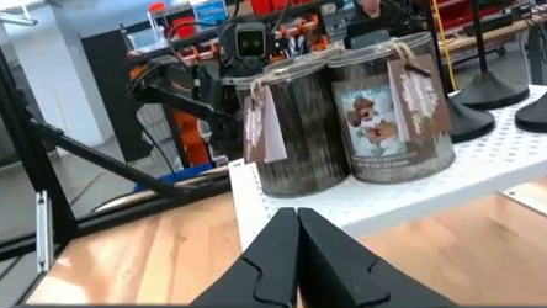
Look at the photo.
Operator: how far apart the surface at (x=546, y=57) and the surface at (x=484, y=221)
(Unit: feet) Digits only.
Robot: 10
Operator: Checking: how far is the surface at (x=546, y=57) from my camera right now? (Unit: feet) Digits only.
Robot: 9
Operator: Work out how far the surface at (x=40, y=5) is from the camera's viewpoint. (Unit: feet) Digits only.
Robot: 14
